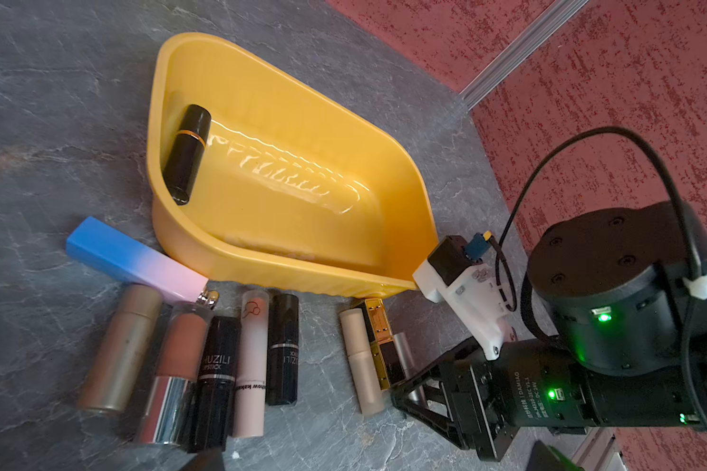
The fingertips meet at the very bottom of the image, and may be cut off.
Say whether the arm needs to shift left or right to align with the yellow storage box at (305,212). Left, judging by the image.
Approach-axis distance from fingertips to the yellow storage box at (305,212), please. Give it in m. Approx. 0.24 m.
